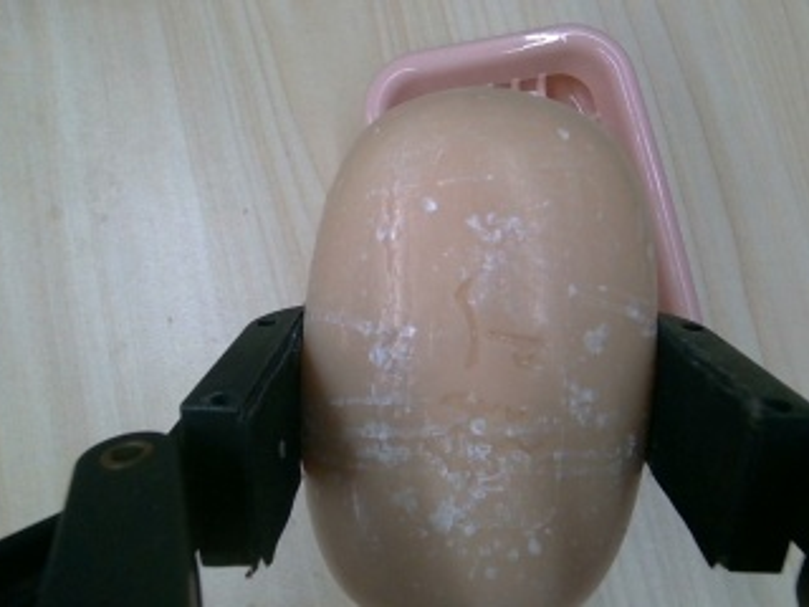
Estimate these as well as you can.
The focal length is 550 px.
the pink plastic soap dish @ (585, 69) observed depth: 16.6 cm.
